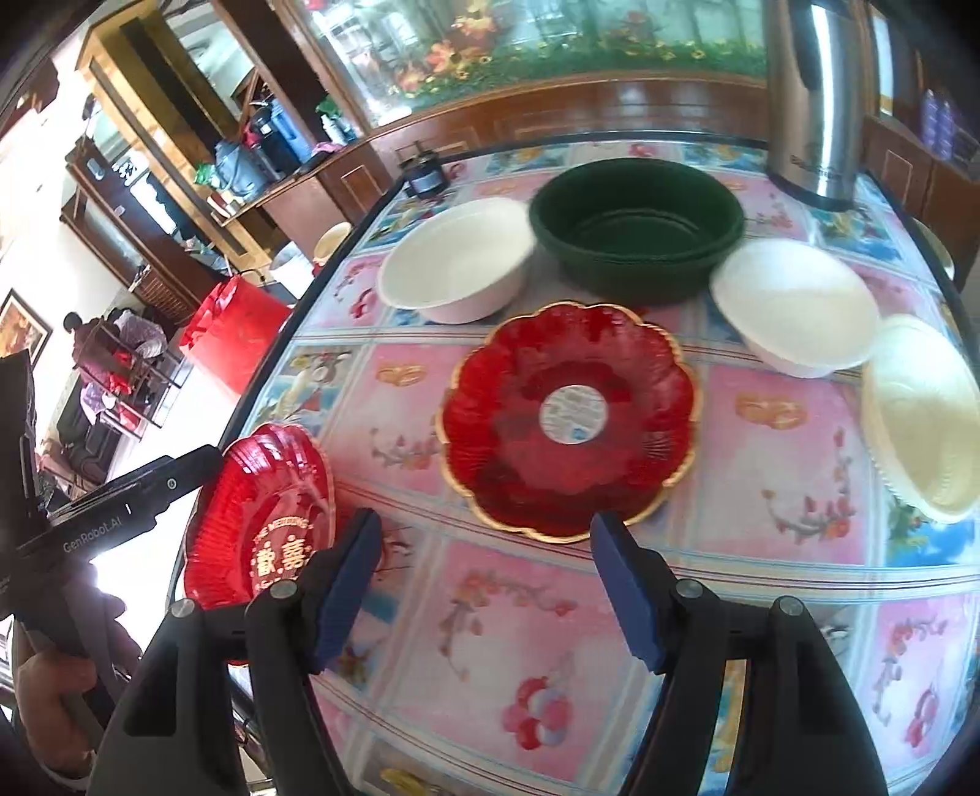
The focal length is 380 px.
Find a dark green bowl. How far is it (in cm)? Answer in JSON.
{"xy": [637, 227], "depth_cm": 30.7}
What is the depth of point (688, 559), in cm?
17.4
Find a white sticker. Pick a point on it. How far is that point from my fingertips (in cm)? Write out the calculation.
Where the fingertips would meet: pixel (489, 518), depth ≈ 12.9 cm
White sticker: pixel (567, 417), depth ≈ 24.1 cm
Ahead = object depth - fingertip depth = 24.1 - 12.9 = 11.2 cm
Right of the fingertips ≈ 5.1 cm
Down from the fingertips ≈ -3.5 cm
Total distance = sqrt(ahead^2 + right^2 + down^2) = sqrt(11.2^2 + 5.1^2 + (-3.5)^2) = 12.8 cm
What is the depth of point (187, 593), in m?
0.223
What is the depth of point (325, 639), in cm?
6.5
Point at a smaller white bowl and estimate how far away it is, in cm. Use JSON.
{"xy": [797, 307], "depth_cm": 20.2}
